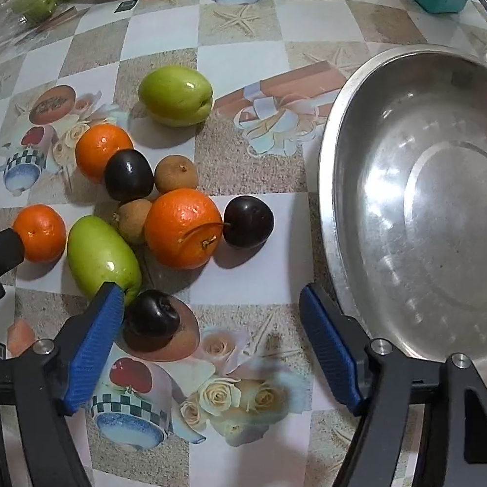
[INFO] direct distance the round green fruit at column 176, row 96–the orange at column 184, row 224: 3.1 inches.
[INFO] the round green fruit at column 176, row 96 vs the orange at column 184, row 224 nearer: The orange.
[INFO] width (the orange at column 184, row 224): 1.4 inches.
